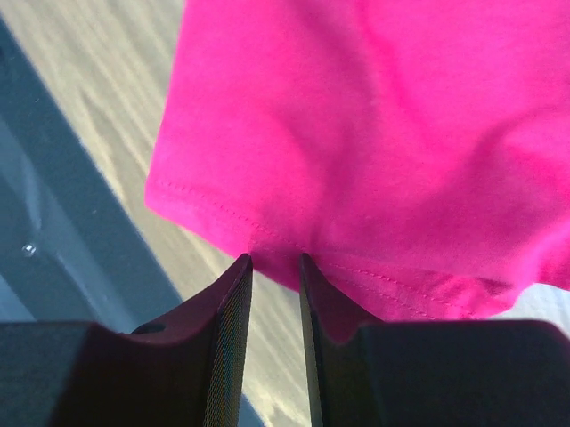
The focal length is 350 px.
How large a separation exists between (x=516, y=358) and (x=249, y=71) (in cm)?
12.0

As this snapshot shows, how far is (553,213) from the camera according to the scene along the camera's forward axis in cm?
11.2

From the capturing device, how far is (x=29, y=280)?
21.9cm

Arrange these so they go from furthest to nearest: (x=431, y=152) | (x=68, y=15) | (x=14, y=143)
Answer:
1. (x=14, y=143)
2. (x=68, y=15)
3. (x=431, y=152)

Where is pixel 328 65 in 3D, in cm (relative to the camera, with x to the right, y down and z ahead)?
(1.4, -5.1, 11.8)

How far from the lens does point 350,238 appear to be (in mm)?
141

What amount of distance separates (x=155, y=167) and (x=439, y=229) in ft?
0.394

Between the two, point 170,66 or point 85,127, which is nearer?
point 170,66

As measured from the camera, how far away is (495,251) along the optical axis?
12.2cm

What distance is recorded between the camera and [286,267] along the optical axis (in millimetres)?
156

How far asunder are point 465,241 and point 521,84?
0.053 m

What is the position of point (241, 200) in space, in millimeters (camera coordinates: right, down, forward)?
(-19, -6, 147)

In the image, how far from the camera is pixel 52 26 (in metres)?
0.148

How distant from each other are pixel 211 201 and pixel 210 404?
9.1 cm

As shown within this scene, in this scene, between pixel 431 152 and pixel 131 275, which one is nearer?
pixel 431 152

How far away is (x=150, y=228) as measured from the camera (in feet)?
0.572

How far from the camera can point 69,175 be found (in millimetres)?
178

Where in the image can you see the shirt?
[374,116]
